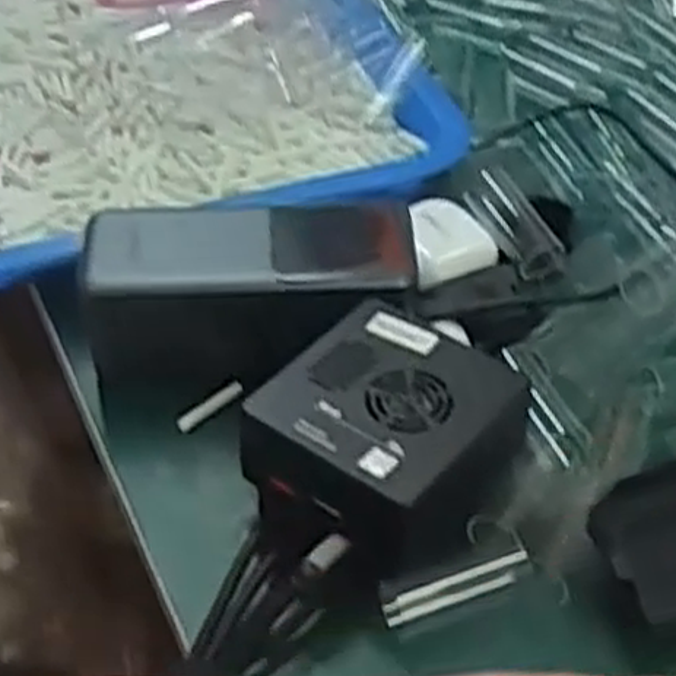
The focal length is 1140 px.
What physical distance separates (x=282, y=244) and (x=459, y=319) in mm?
76

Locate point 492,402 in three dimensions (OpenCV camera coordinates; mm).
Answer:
(53, 22, 388)

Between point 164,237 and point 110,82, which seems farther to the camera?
point 110,82

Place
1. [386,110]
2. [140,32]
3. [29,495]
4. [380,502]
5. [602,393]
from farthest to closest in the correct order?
[29,495] → [140,32] → [386,110] → [602,393] → [380,502]

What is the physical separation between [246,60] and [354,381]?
0.882ft

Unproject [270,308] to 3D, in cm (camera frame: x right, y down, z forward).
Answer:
(-2.6, -1.1, 44.1)

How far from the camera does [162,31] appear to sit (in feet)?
2.06

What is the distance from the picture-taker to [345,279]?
436 mm

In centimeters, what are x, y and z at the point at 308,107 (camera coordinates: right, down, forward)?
(-1.4, -11.3, 57.4)

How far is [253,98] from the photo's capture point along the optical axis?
1.890 feet

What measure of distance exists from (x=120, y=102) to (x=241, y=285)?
195mm

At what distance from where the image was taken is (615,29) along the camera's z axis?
2.172 feet

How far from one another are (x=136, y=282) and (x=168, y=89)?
0.615 ft

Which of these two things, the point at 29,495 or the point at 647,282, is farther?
the point at 29,495

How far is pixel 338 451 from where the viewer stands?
371 mm

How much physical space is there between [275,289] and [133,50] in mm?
253

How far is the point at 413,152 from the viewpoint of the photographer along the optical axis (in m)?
0.55

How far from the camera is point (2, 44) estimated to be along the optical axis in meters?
0.63

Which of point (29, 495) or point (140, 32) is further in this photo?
point (29, 495)

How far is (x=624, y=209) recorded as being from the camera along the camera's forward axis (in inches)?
20.56

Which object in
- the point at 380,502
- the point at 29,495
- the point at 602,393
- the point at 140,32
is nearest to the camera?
the point at 380,502

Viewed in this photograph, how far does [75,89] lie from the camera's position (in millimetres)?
606

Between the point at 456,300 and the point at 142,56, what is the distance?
0.26 meters
